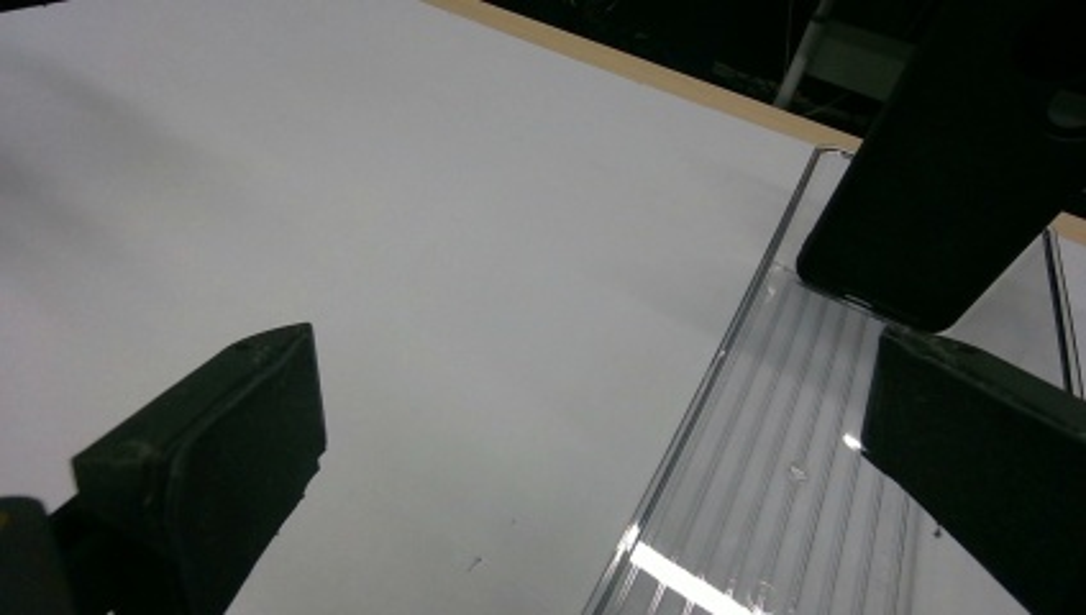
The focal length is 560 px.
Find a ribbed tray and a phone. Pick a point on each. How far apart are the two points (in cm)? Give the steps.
Ribbed tray: at (769, 488), depth ~ 21.5 cm
Phone: at (948, 193), depth ~ 23.7 cm
Gap across the image ~ 14.7 cm
Depth gap = 23.7 - 21.5 = 2.2 cm
Distance = sqrt(gap across the image**2 + depth gap**2) = sqrt(14.7**2 + 2.2**2) = 14.9 cm
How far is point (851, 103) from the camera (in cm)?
175.5
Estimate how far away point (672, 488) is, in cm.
21.1
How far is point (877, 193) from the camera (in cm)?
25.0
